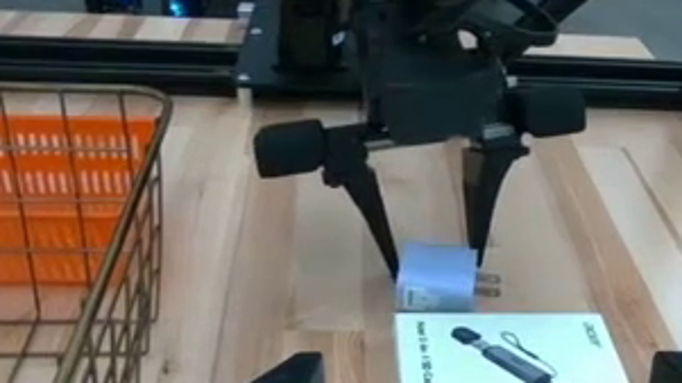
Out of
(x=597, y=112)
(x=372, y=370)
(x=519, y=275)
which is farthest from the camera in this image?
(x=597, y=112)

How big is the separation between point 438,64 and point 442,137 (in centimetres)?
3.6

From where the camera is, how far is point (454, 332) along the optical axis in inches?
15.05

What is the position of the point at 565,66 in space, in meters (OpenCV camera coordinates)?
(0.213, -0.118, 0.688)

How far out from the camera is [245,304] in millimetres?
423

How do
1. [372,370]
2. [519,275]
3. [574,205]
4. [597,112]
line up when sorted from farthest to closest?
1. [597,112]
2. [574,205]
3. [519,275]
4. [372,370]

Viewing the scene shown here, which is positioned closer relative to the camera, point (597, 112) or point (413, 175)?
point (413, 175)

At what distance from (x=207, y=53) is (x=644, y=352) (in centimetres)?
47.1

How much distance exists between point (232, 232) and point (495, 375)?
0.206 metres

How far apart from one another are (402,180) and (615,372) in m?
0.235

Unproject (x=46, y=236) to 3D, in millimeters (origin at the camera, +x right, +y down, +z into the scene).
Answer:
(-160, 26, 423)

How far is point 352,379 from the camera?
373mm

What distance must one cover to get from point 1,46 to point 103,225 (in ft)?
1.150

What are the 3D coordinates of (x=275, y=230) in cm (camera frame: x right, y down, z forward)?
(-4.1, 2.6, 48.9)

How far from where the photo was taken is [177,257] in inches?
18.17

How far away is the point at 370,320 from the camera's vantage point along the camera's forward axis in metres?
0.411

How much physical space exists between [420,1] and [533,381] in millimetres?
194

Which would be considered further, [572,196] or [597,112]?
[597,112]

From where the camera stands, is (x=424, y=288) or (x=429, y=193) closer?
(x=424, y=288)

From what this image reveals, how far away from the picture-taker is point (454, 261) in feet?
1.377

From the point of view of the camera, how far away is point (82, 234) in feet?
1.367

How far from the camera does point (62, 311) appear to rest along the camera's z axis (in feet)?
1.376

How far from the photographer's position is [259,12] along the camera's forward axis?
75.6cm
